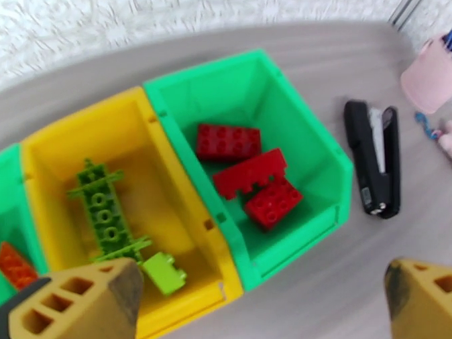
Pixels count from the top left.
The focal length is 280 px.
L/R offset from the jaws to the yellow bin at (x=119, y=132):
Left: 12.4 cm
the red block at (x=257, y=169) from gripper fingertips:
15.6 cm
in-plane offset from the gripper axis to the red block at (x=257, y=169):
Left: 0.1 cm / down: 4.7 cm
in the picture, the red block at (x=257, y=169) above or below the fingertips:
Above
